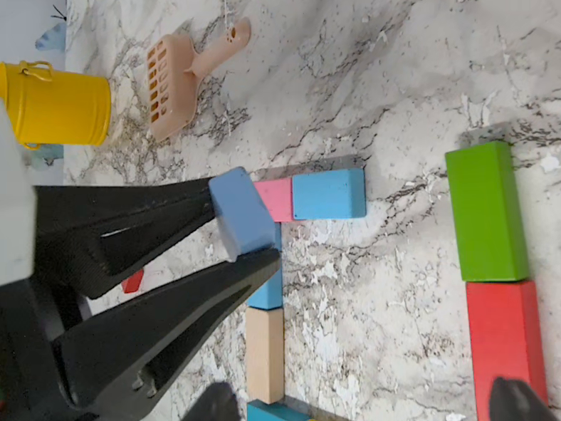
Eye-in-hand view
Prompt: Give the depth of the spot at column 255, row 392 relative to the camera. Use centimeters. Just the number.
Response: 37.9

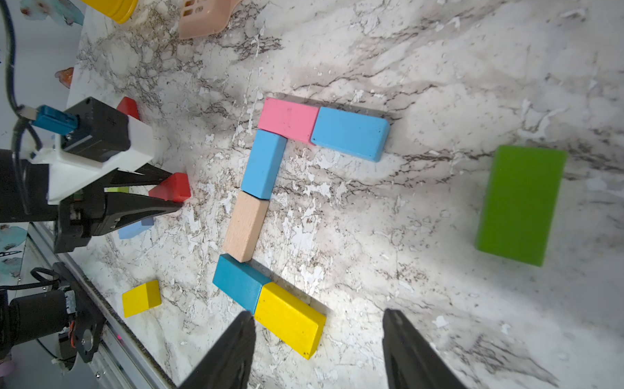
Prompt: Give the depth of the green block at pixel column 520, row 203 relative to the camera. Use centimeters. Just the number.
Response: 12.9

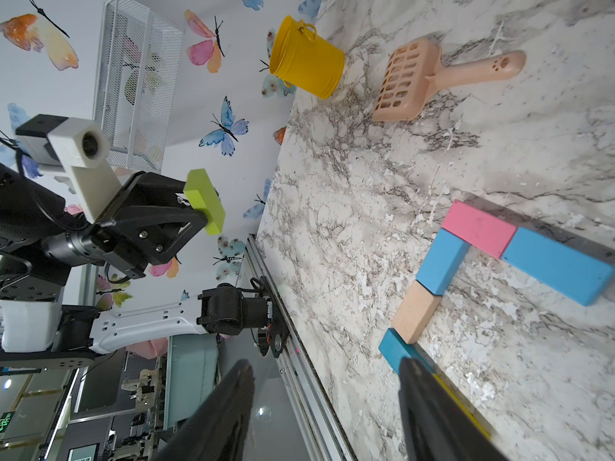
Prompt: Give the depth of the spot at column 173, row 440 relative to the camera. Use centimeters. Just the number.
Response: 6.3

